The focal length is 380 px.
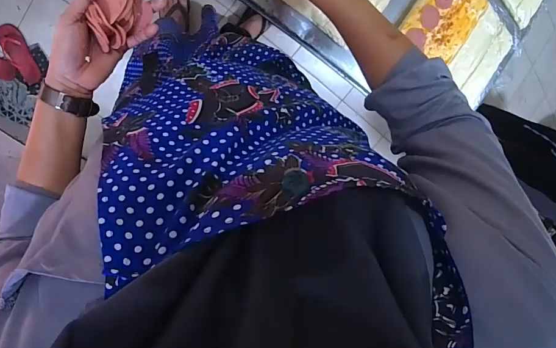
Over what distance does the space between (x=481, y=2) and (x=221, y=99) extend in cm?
53.5

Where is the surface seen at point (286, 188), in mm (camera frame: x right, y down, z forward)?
(5, 8, 199)

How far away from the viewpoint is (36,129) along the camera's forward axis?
0.32 meters

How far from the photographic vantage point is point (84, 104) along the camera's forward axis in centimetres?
34.2

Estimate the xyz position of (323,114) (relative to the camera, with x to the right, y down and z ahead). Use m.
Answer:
(0.044, -0.057, 0.356)

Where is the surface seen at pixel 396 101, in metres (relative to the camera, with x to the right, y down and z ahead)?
(0.126, -0.071, 0.374)

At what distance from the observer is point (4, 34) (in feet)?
3.20

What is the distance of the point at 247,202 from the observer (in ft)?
0.64

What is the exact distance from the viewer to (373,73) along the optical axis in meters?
0.39

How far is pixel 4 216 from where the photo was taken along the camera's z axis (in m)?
0.33

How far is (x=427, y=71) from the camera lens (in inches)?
13.78

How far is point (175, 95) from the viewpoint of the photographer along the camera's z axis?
12.41 inches

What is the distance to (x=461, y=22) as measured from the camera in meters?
0.57
